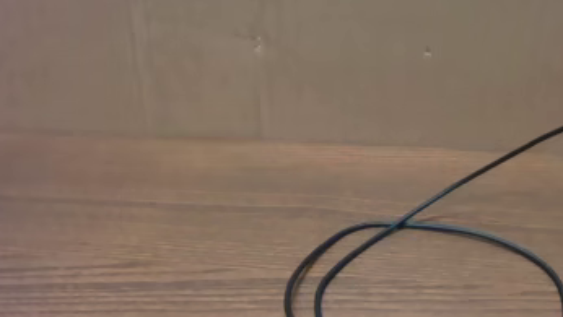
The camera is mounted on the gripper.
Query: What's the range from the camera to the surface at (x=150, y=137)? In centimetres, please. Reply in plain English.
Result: Looking through the camera, the surface at (x=150, y=137) is about 68.8 centimetres away.
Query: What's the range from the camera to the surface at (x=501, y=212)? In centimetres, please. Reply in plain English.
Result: Looking through the camera, the surface at (x=501, y=212) is about 47.5 centimetres away.
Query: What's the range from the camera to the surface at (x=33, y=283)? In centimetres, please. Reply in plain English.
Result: Looking through the camera, the surface at (x=33, y=283) is about 42.9 centimetres away.
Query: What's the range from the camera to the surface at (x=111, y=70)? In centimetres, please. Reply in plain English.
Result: Looking through the camera, the surface at (x=111, y=70) is about 67.2 centimetres away.
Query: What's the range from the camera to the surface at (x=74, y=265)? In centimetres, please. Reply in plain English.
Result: Looking through the camera, the surface at (x=74, y=265) is about 44.8 centimetres away.
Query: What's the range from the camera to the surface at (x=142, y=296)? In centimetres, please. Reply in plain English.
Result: Looking through the camera, the surface at (x=142, y=296) is about 40.5 centimetres away.
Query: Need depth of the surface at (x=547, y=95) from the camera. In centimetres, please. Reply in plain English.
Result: Looking through the camera, the surface at (x=547, y=95) is about 55.9 centimetres away.
